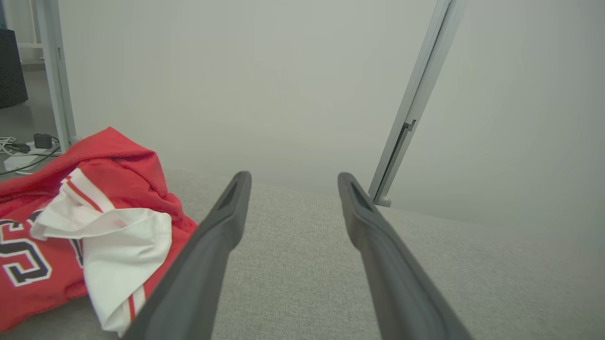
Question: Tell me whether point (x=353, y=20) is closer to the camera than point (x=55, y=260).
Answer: No

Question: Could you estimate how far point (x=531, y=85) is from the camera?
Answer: Relative to the camera, point (x=531, y=85) sits at a depth of 60.2 centimetres.

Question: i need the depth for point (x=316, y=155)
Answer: From the lens, point (x=316, y=155) is about 71.3 centimetres away.

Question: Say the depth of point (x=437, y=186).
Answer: As far as I can tell, point (x=437, y=186) is 73.8 centimetres from the camera.

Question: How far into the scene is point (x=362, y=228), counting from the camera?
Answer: The picture puts point (x=362, y=228) at a depth of 7.7 centimetres.

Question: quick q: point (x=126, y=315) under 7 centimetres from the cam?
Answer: No

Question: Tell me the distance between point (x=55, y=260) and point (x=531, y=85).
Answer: In the real scene, point (x=55, y=260) and point (x=531, y=85) are separated by 96.4 centimetres, point to point.

